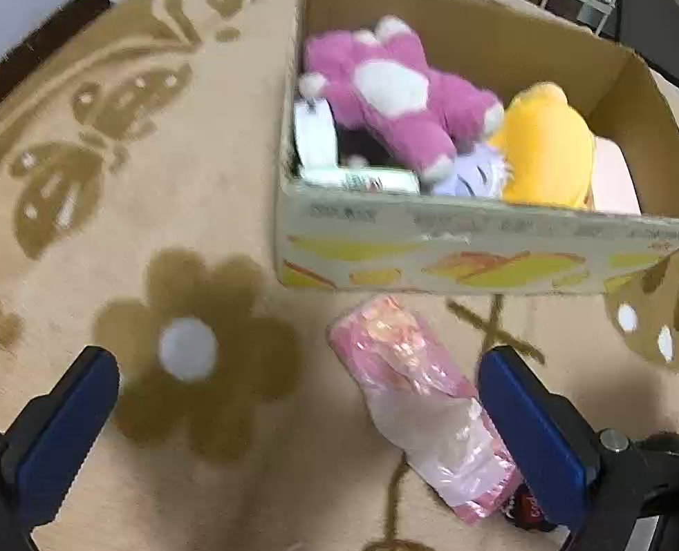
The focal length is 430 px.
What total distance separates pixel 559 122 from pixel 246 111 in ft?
0.714

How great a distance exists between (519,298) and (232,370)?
183mm

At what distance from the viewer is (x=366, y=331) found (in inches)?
8.79

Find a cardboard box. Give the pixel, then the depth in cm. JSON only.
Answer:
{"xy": [478, 252], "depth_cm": 19.4}

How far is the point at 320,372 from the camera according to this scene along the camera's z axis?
22.8cm

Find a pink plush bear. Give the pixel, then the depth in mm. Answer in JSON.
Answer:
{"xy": [388, 94], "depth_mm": 205}

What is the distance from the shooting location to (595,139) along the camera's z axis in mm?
253

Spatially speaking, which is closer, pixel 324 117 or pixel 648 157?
pixel 324 117

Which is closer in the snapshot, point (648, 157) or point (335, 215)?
point (335, 215)

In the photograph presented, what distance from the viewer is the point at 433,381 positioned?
0.684ft

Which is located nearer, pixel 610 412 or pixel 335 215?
pixel 335 215

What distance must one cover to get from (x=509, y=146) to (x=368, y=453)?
0.201m

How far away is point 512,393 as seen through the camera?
0.317 ft

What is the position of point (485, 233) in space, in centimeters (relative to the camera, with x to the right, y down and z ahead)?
(6.3, -1.7, 17.6)

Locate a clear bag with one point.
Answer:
[422,398]

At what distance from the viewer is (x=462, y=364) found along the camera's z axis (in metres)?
0.243

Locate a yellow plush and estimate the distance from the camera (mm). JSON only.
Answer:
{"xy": [546, 152], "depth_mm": 228}

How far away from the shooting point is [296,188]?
14.7cm

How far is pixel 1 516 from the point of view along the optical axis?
0.142 ft

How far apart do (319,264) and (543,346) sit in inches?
6.26

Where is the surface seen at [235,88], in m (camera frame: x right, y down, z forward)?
(-0.079, -0.145, 0.301)
